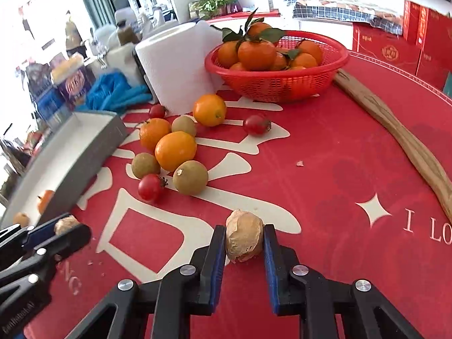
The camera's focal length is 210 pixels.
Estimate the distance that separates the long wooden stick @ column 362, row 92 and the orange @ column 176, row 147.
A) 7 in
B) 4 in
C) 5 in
A

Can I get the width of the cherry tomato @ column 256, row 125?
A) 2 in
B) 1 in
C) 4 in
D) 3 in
B

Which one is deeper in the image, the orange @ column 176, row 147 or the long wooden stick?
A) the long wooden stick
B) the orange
A

